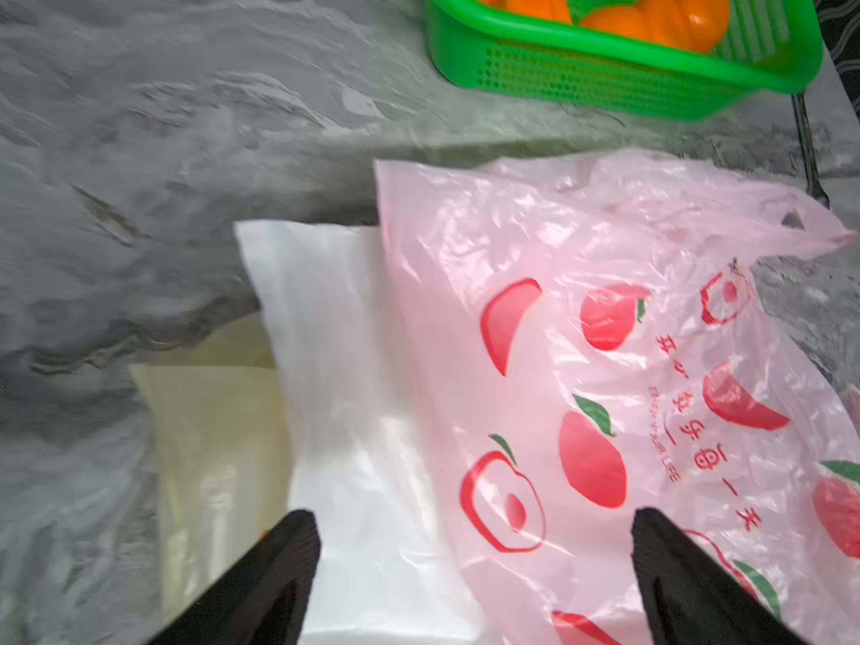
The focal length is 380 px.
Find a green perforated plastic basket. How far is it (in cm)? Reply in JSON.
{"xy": [505, 52], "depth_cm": 28.2}
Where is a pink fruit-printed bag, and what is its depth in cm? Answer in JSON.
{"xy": [617, 388], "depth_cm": 23.1}
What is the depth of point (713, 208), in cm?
25.5
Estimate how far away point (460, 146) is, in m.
0.323
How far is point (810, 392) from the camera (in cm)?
26.2
